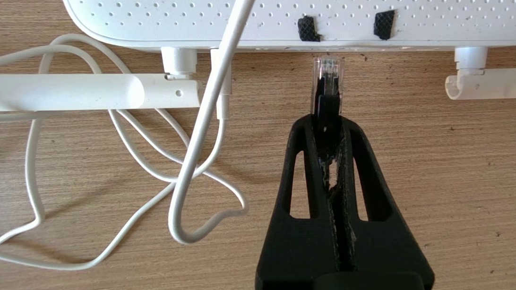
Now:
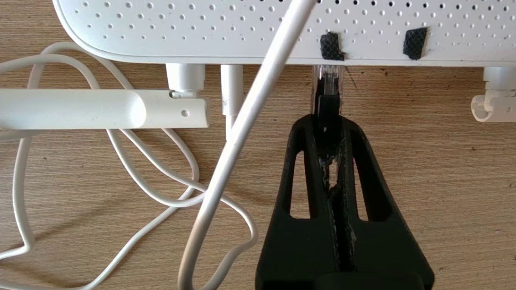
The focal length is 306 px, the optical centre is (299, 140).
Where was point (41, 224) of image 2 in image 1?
[50, 203]
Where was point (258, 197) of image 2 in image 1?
[250, 176]
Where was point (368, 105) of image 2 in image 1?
[350, 88]
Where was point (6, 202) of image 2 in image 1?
[18, 182]
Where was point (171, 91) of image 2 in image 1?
[166, 74]
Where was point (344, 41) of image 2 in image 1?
[319, 24]
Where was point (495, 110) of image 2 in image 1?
[465, 87]
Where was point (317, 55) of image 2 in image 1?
[295, 37]
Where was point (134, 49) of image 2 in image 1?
[132, 34]
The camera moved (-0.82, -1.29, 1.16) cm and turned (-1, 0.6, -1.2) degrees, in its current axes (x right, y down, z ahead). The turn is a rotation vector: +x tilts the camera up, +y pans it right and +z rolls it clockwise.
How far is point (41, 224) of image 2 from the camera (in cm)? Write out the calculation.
Same point in image 1: (50, 203)
Lens distortion: small
Corrected for the turn = (50, 203) rotated by (1, -0.6, 1.2) degrees = (44, 193)
Parallax in y = 193 - 224 = -31 px
Pixels from centre = 193 - 140 = 53 px
Depth = (focal length × move down - pixels from centre × move ahead) / parallax = (306 × (-1.29) - 53 × 1.16) / (-31) = (-394.74 - 61.48) / (-31) = -456.22 / (-31) = 14.7 cm
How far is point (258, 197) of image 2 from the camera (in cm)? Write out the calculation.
Same point in image 1: (250, 176)
Lens distortion: small
Corrected for the turn = (250, 176) rotated by (1, -0.6, 1.2) degrees = (246, 170)
Parallax in y = 170 - 197 = -27 px
Pixels from centre = 170 - 140 = 30 px
Depth = (focal length × move down - pixels from centre × move ahead) / parallax = (306 × (-1.29) - 30 × 1.16) / (-27) = (-394.74 - 34.8) / (-27) = -429.54 / (-27) = 15.9 cm
